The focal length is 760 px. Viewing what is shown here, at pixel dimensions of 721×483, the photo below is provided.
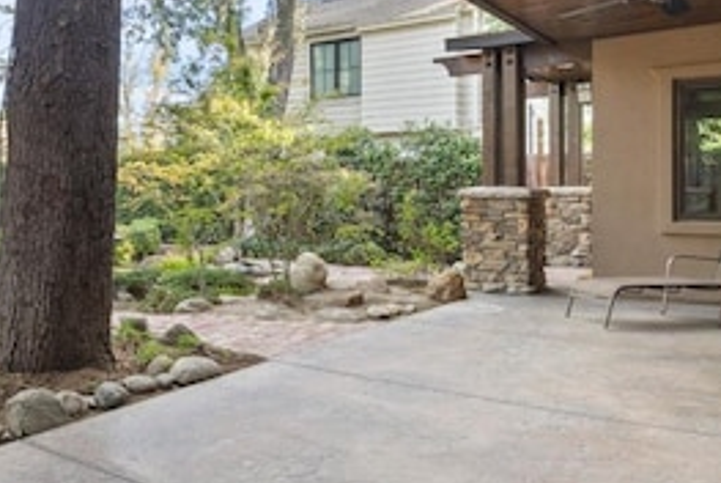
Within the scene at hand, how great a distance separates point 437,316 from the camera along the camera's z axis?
6731mm

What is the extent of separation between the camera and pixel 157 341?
16.6ft

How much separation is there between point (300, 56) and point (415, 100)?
2835 millimetres

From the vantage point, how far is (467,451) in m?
3.44

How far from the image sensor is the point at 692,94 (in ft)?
27.1

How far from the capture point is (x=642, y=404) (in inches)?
170

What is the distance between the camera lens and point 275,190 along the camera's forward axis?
7785mm

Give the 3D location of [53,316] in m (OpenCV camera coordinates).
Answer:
(-1.77, 0.44, 4.17)

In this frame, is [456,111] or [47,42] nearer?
[47,42]

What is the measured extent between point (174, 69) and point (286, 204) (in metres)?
3.54

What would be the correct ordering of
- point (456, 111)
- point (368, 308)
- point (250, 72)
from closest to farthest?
point (368, 308)
point (250, 72)
point (456, 111)

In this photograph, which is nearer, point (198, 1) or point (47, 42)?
point (47, 42)

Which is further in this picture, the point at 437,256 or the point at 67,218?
the point at 437,256

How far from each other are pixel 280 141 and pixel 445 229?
12.7 feet

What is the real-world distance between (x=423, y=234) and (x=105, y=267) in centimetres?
675

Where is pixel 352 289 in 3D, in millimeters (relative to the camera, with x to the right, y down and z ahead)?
(-153, 479, 8123)

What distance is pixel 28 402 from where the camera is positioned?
3405 mm

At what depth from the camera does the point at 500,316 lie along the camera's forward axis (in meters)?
6.83

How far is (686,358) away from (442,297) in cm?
253

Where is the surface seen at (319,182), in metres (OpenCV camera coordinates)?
(-0.47, -0.61, 7.84)

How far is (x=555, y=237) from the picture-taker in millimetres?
11435

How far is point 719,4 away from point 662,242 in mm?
2328

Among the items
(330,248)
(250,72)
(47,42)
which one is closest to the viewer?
(47,42)
